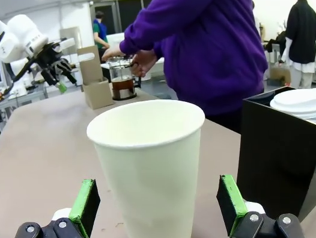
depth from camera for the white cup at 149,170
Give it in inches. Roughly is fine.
5 in
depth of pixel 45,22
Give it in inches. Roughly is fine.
208 in
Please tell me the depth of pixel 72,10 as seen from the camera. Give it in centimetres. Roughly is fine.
556 cm
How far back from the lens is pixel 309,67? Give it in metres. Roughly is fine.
2.04 m
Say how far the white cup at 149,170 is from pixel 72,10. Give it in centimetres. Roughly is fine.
678 cm
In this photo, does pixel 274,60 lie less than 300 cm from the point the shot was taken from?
Nope
